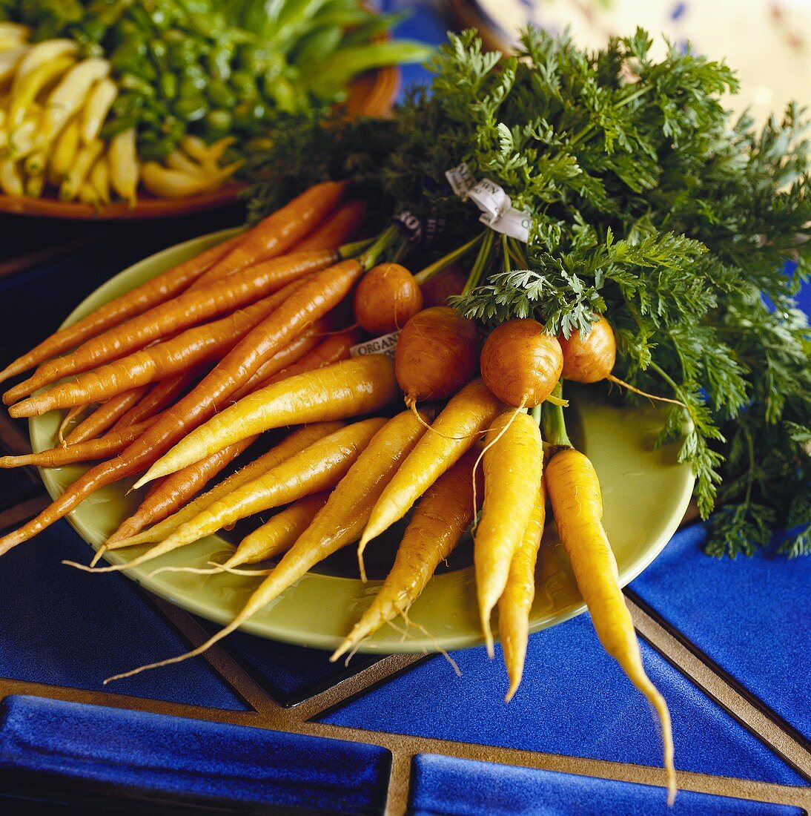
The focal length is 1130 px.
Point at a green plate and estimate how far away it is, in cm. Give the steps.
Pixel: (451, 593)
Edges: (70, 520), (676, 524)
Size in pixels = sqrt((676 - 70)**2 + (524 - 520)**2) = 606 px
Physical size ~ 25.7 cm
Distance from the camera = focal length * physical size / size in pixels = 1130 * 25.7 / 606 = 47.9 cm
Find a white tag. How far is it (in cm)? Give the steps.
Pixel: (491, 203)
Edges: (451, 169), (529, 236)
Size in pixels = sqrt((529 - 451)**2 + (236 - 169)**2) = 103 px
Physical size ~ 5.1 cm
Distance from the camera = focal length * physical size / size in pixels = 1130 * 5.1 / 103 = 56.0 cm
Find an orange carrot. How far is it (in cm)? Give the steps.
Pixel: (177, 316)
Edges: (3, 397), (330, 250)
Size in pixels = sqrt((330 - 3)**2 + (397 - 250)**2) = 359 px
Physical size ~ 18.4 cm
Distance from the camera = focal length * physical size / size in pixels = 1130 * 18.4 / 359 = 57.9 cm
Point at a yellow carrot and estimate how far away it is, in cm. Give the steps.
Pixel: (600, 576)
Edges: (558, 453), (673, 796)
Size in pixels = sqrt((673 - 558)**2 + (796 - 453)**2) = 362 px
Physical size ~ 14.5 cm
Distance from the camera = focal length * physical size / size in pixels = 1130 * 14.5 / 362 = 45.3 cm
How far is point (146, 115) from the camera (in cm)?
76.5
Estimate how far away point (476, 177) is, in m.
0.575
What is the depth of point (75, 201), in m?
0.738
